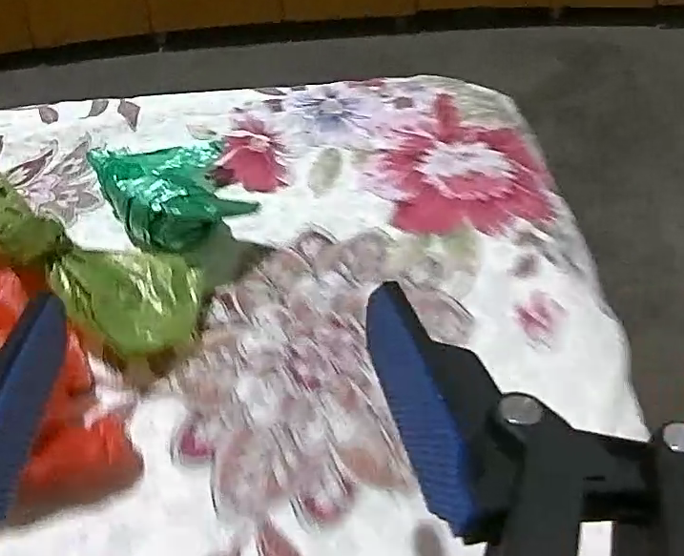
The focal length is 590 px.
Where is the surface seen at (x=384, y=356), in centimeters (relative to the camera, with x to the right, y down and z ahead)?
(0.9, 1.5, 11.5)

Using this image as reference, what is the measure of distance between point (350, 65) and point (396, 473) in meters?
1.37

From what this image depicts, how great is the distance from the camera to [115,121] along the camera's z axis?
35.5cm

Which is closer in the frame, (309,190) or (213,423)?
(213,423)

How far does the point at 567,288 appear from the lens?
0.27m

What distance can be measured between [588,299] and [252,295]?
6.23 inches

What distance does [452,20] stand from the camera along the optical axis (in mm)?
1567

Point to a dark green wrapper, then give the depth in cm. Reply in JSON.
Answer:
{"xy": [168, 191], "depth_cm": 27.5}

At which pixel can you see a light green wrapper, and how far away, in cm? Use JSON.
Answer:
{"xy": [60, 246], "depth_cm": 24.7}

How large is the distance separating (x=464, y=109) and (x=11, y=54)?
1.69 metres

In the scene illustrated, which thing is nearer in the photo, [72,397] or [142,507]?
[142,507]

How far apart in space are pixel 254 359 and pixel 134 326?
0.170 ft

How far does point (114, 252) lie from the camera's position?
26.0 cm

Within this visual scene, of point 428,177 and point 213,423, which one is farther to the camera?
point 428,177

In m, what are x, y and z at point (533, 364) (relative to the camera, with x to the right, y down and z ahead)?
(0.081, 0.039, 0.237)

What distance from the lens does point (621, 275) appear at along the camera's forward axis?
36.71 inches

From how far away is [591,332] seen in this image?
0.25 m

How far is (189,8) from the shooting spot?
1.43 m

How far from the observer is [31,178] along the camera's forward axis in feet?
1.09
